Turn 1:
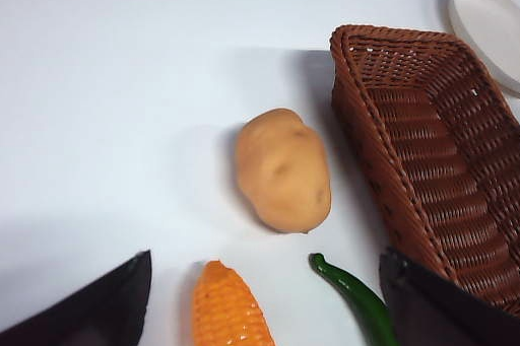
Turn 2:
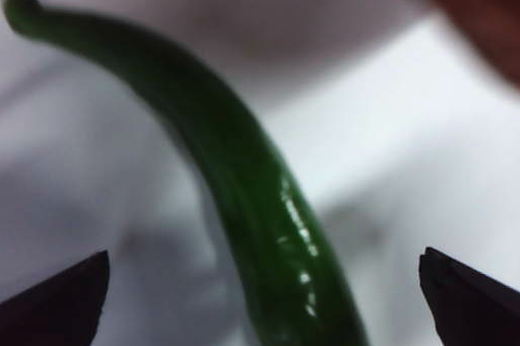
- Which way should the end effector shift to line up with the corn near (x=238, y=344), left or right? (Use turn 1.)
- Left
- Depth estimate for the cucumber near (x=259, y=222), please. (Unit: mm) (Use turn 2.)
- 119 mm
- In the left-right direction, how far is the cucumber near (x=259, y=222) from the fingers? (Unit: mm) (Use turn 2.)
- Left 2 mm
